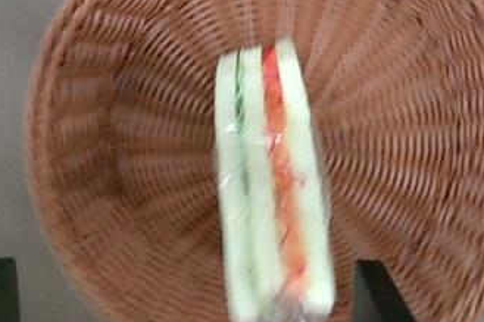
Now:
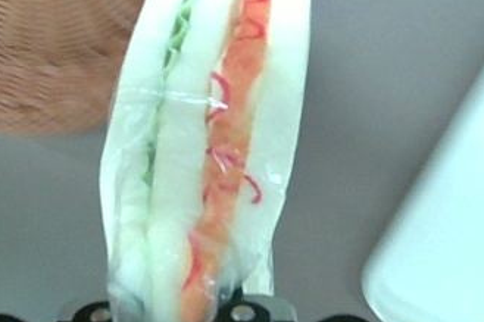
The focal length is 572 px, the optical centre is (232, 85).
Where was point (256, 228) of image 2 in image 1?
moved
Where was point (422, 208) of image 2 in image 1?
out of view
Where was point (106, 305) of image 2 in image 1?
on the gripper
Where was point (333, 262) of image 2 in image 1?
out of view
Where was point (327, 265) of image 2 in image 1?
out of view
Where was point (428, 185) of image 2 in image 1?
out of view
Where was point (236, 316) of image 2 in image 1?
on the gripper
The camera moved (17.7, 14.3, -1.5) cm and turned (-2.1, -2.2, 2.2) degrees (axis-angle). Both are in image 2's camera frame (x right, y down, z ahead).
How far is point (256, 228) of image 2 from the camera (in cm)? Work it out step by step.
In image 1: it moved, so can't triangulate
Depth ~ 14.4 cm
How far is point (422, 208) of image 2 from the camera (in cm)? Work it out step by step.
In image 1: out of view, so can't triangulate
Depth ~ 39.6 cm
